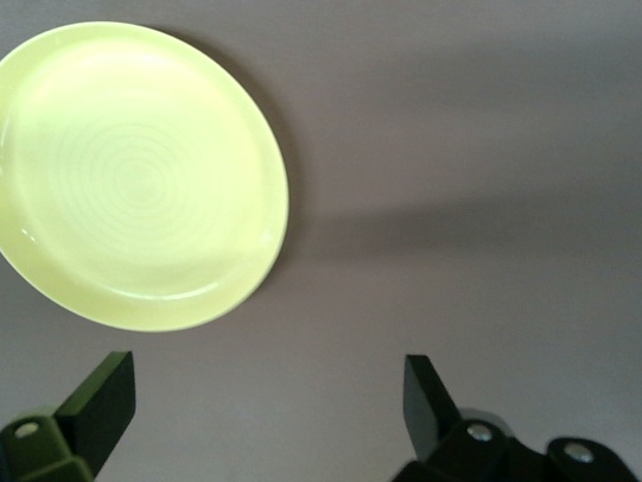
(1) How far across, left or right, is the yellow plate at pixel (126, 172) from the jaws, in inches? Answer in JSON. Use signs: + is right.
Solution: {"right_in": -3.7}
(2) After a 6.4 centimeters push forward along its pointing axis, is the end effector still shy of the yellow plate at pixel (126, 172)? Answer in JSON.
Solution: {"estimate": true}
